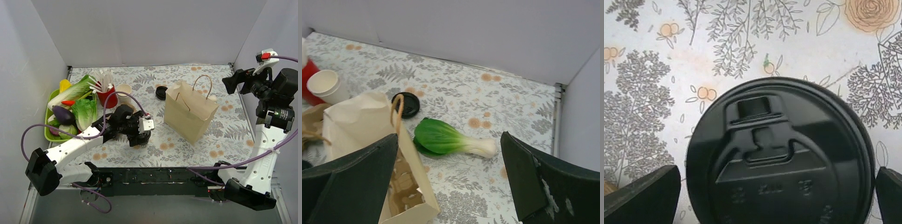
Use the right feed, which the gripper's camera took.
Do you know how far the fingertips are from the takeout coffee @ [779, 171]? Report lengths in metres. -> 0.003
